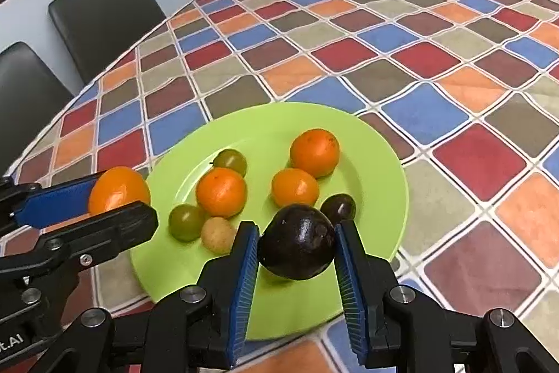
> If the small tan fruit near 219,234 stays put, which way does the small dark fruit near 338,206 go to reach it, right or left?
left
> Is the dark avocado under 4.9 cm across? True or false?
true
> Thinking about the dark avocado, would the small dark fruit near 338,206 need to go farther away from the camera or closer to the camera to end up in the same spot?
closer
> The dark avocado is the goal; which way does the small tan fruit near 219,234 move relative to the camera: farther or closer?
closer
